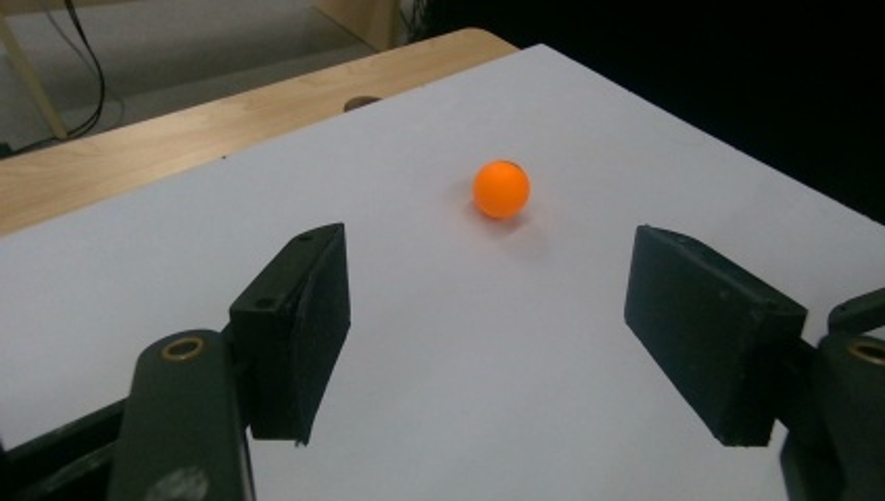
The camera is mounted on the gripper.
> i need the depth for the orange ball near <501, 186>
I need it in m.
about 0.309 m
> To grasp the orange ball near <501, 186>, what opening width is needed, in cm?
about 3.9 cm
